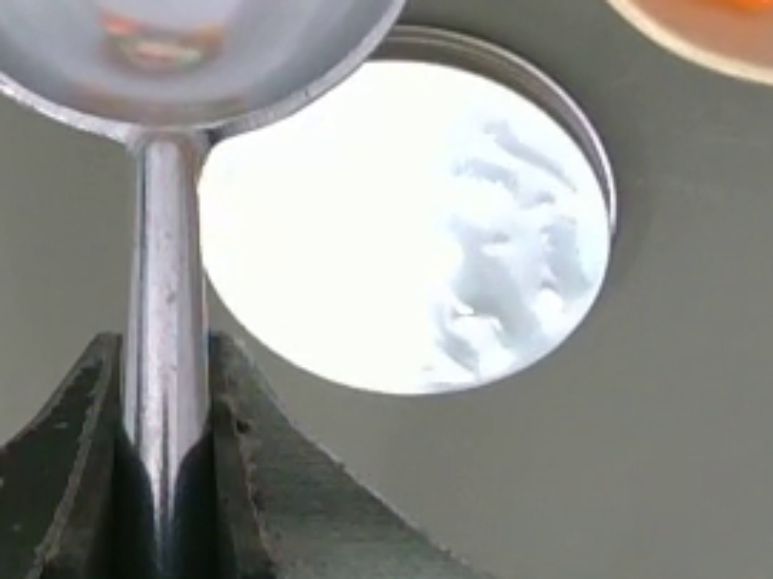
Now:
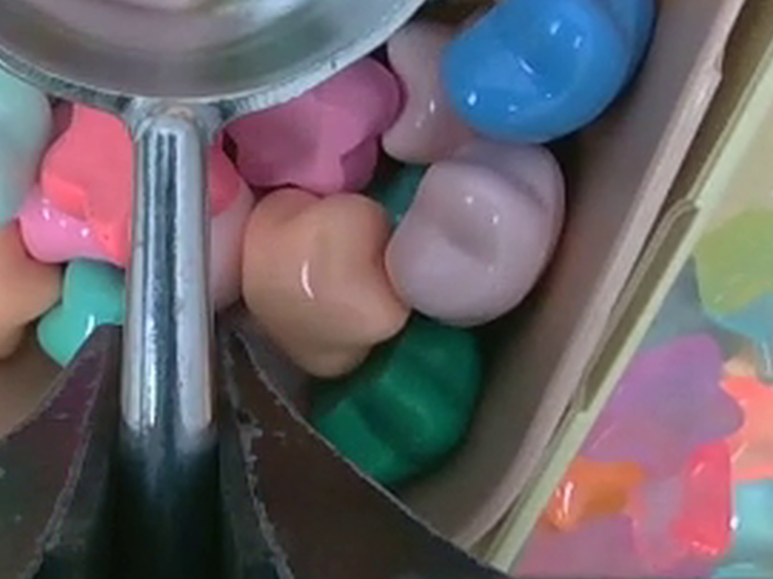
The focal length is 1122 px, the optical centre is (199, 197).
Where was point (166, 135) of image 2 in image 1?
moved
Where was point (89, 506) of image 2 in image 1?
on the gripper
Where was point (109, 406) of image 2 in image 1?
on the gripper
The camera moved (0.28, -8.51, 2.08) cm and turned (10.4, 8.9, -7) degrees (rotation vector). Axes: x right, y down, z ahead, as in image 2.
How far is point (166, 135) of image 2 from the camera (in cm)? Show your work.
In image 1: it moved, so can't triangulate
Depth by eye ≈ 11.3 cm
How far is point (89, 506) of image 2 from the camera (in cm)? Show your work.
In image 1: it moves with the camera, so can't triangulate
Depth by eye ≈ 8.9 cm
